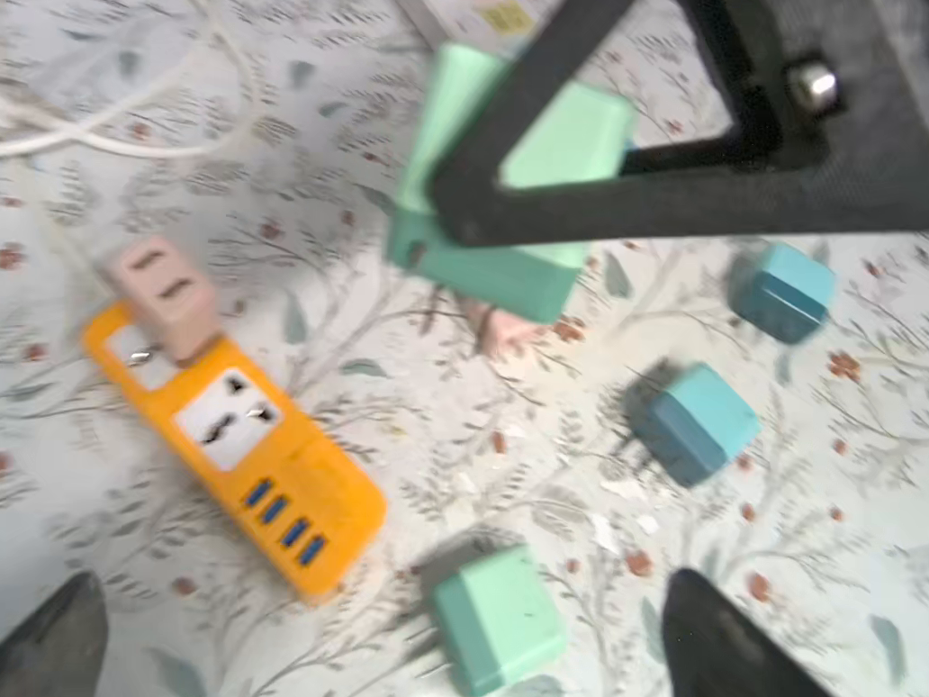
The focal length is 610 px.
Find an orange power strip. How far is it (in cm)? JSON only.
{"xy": [287, 483], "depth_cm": 25.8}
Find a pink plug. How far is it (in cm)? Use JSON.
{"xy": [167, 292], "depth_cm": 24.9}
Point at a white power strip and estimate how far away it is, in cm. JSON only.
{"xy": [462, 3], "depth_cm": 45.0}
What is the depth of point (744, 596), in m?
0.28
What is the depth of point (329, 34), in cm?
46.3
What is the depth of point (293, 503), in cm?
25.4
